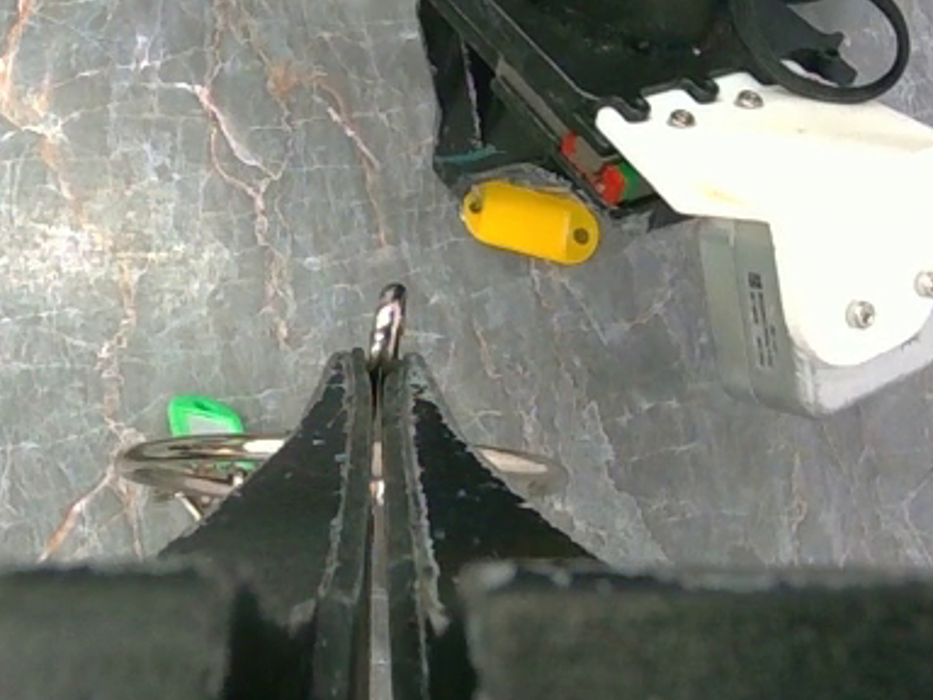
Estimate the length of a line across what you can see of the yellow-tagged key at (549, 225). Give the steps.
Physical size: about 4.9 cm
Edge pixels: (462, 205), (600, 237)
Size in pixels = sqrt((600 - 462)^2 + (237 - 205)^2) = 142 px
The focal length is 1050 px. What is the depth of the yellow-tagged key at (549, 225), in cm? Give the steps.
Distance from the camera = focal length * physical size / size in pixels = 1050 * 4.9 / 142 = 36.2 cm
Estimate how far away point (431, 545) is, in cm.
8.1
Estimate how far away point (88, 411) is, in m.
0.312
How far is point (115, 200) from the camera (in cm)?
33.2
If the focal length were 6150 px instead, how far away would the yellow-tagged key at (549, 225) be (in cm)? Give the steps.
Distance from the camera = focal length * physical size / size in pixels = 6150 * 4.9 / 142 = 212.2 cm
